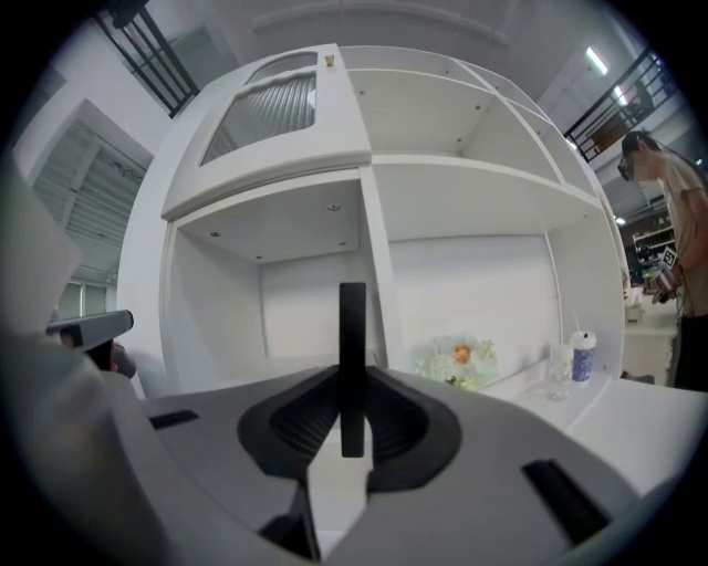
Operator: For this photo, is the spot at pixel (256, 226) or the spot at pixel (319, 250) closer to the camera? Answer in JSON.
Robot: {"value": "spot at pixel (256, 226)"}
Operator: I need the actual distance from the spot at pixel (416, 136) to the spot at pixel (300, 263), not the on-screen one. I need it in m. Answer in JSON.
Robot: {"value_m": 0.503}
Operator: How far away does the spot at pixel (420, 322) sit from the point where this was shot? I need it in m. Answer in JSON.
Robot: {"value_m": 0.371}
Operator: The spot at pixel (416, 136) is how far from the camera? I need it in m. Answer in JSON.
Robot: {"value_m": 0.388}
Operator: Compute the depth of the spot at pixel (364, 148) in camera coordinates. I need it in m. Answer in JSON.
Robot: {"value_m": 0.141}
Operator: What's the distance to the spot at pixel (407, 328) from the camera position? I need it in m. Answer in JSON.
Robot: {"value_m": 0.370}
